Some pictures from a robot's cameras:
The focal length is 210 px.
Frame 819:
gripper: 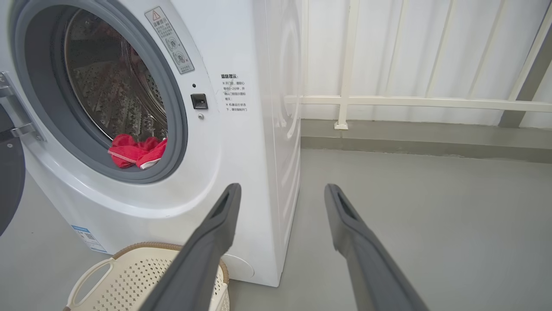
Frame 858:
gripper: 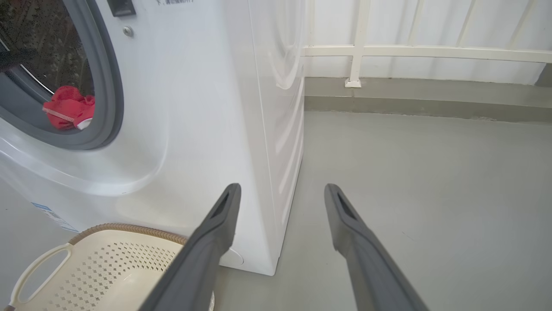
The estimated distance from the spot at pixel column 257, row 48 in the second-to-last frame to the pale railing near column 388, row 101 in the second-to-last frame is 108.8 cm.
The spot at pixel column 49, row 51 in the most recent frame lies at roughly 44.6 cm from the camera.
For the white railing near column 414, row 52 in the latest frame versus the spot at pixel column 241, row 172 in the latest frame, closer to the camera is the spot at pixel column 241, row 172 in the latest frame.
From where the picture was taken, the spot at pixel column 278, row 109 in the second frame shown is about 31.6 cm away.
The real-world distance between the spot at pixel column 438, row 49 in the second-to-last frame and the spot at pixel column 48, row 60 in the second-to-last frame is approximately 138.2 cm.
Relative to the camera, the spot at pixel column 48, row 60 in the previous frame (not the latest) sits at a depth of 37.2 cm.
